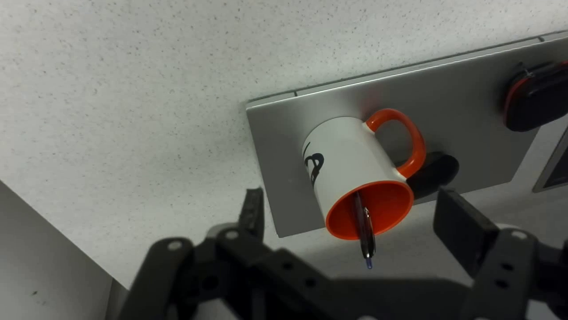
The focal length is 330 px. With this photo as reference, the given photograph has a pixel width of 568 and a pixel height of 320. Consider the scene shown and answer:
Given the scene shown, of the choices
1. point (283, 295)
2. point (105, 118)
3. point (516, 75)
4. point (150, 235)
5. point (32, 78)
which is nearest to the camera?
point (283, 295)

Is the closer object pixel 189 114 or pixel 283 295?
pixel 283 295

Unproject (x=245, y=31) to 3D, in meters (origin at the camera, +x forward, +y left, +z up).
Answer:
(0.285, 0.035, 0.113)

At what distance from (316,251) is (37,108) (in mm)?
431

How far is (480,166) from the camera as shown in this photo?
1.469 ft

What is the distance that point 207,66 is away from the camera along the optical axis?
299 mm

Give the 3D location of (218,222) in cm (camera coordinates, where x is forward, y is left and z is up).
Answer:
(45.1, 9.3, -8.4)

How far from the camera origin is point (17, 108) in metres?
0.294

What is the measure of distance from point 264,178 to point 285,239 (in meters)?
0.163

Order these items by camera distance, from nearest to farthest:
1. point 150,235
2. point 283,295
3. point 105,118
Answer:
point 283,295 < point 105,118 < point 150,235

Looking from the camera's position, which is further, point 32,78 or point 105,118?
point 105,118

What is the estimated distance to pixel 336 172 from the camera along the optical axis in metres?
0.294

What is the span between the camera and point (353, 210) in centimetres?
32.4

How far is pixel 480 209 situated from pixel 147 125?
0.542m

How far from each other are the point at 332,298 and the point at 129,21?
0.272 metres

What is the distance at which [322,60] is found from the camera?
1.041 ft

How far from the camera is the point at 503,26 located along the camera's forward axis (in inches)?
13.04

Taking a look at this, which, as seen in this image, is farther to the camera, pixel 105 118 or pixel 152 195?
pixel 152 195

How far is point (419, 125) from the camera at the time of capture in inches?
14.76

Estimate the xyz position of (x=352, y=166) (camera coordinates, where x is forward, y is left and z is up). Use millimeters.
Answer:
(289, -60, -4)

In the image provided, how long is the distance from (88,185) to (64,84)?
12.7cm

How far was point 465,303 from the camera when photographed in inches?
3.00

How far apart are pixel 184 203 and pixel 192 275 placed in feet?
1.053
